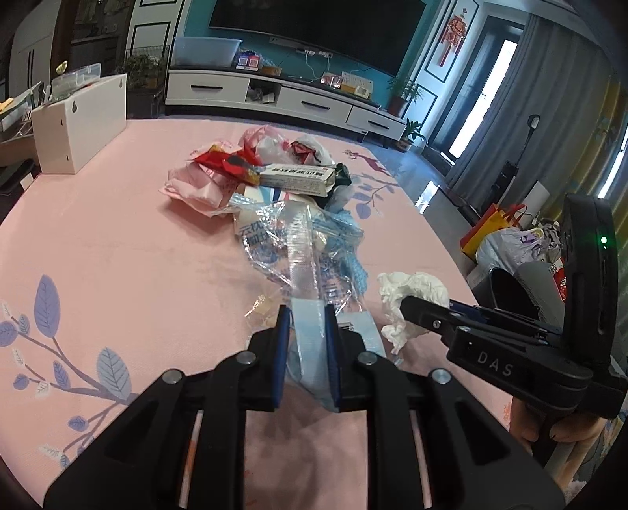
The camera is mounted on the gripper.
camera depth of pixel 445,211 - 1614mm.
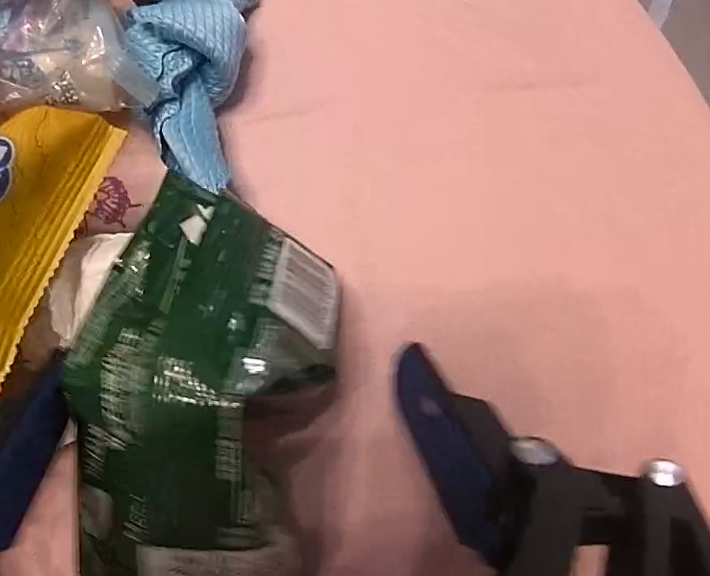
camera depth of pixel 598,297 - 146mm.
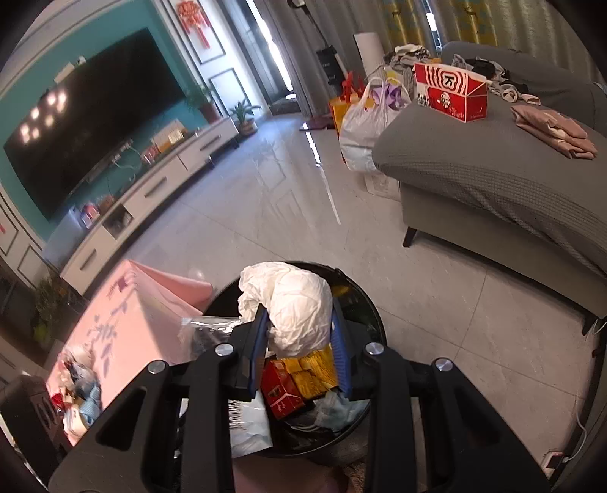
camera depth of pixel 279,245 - 943mm.
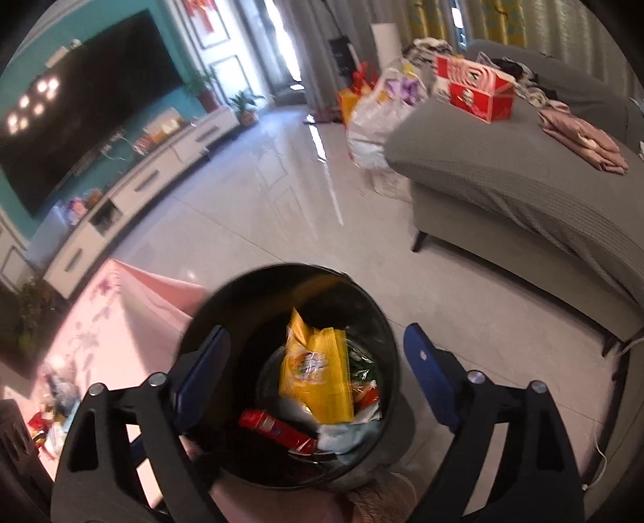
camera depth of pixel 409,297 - 644mm.
